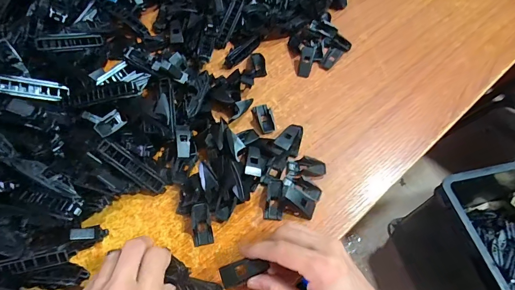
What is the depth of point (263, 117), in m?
0.378
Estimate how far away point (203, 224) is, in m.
0.310
